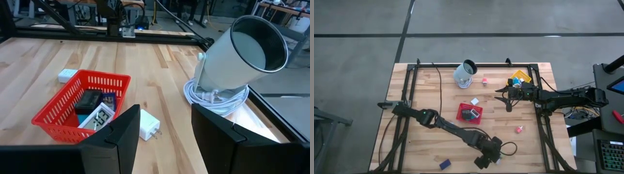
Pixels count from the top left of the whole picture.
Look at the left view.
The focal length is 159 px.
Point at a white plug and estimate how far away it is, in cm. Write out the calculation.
Position in the image: (147, 124)
Edges: (149, 139), (150, 114)
Apparent size = √((150 - 149)² + (139 - 114)²) = 25 px
True size ≈ 4.3 cm
Depth = focal length · true size / apparent size = 159 · 4.3 / 25 = 27.3 cm
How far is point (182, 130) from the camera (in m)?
0.309
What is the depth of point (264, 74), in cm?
25.4
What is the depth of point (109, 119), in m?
0.277
